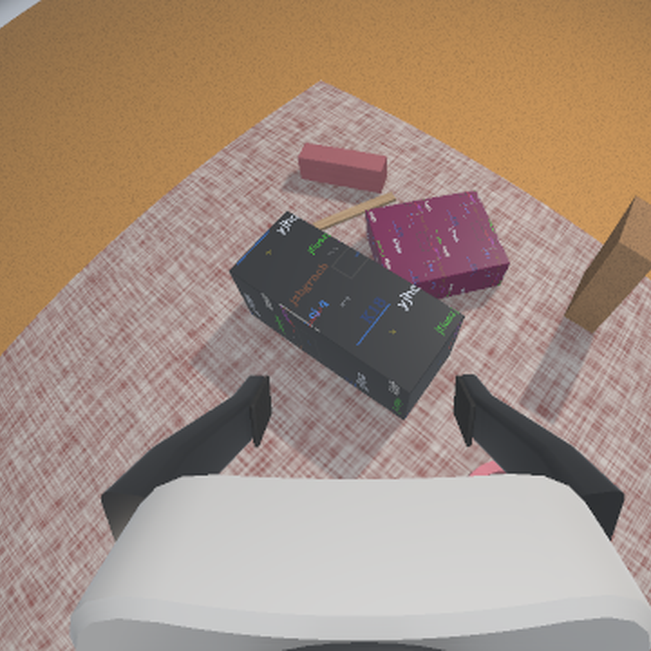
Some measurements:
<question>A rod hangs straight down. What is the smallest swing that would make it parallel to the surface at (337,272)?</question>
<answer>90 deg</answer>
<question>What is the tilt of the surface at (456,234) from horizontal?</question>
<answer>0 deg</answer>
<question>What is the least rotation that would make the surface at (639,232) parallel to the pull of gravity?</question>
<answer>90 deg</answer>
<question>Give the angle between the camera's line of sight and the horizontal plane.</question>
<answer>64 deg</answer>
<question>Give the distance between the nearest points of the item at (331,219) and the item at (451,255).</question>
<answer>4 cm</answer>
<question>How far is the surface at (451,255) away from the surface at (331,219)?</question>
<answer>19 cm</answer>
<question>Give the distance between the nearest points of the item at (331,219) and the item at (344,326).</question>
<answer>5 cm</answer>
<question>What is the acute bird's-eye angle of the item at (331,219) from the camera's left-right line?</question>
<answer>24 deg</answer>
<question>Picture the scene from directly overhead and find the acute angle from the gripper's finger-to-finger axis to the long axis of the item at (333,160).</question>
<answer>16 deg</answer>
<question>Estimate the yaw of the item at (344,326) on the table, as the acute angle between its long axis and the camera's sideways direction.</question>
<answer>38 deg</answer>
